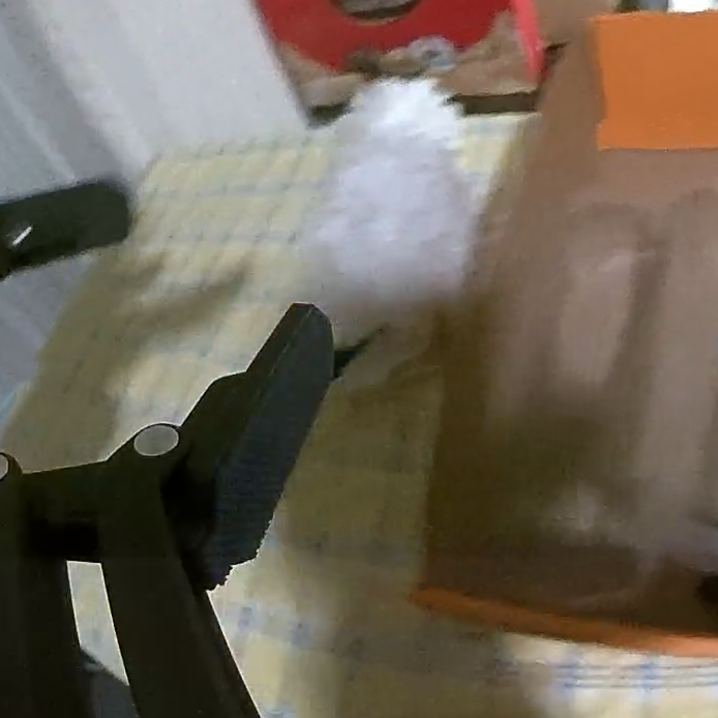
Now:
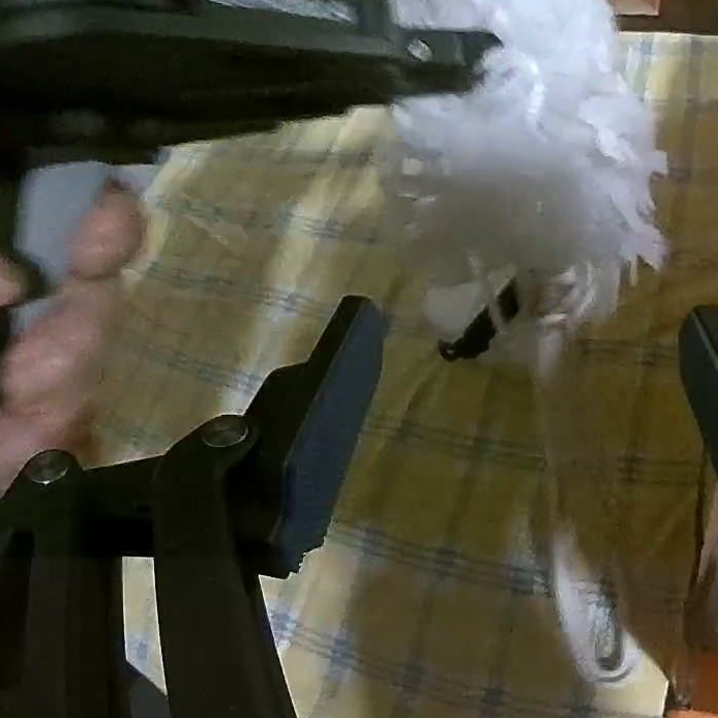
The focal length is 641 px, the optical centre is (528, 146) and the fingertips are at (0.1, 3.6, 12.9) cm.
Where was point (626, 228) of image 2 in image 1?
[443, 287]
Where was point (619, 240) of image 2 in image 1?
[434, 299]
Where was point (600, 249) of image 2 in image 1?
[416, 309]
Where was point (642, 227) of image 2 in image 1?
[461, 284]
